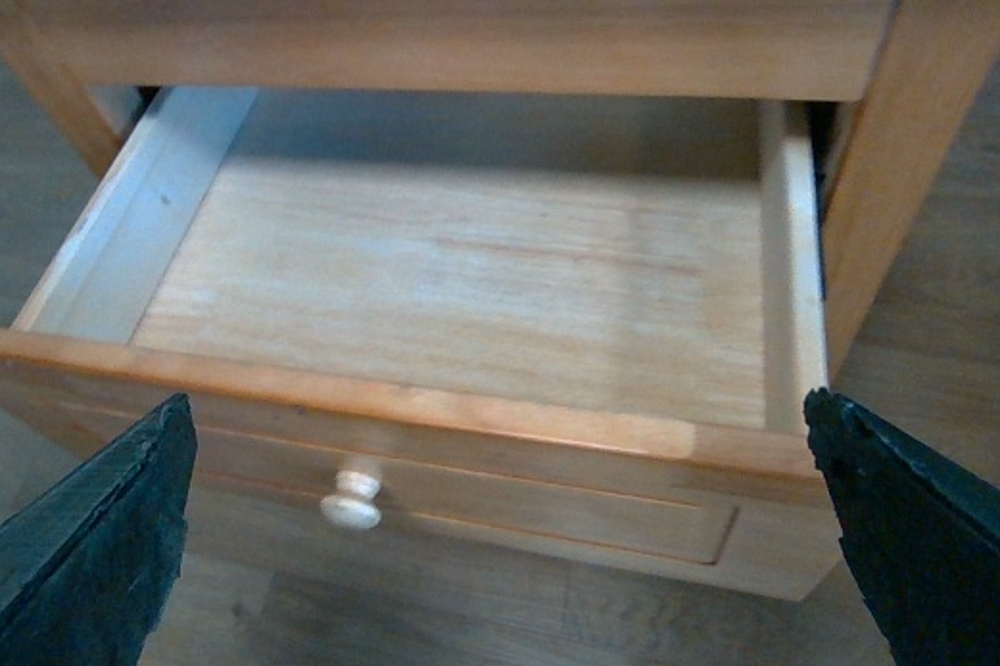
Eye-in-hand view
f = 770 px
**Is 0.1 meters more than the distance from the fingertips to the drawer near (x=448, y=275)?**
no

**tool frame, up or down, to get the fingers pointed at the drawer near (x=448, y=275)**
down

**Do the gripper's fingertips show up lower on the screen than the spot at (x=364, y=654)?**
no

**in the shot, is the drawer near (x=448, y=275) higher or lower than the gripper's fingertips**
higher

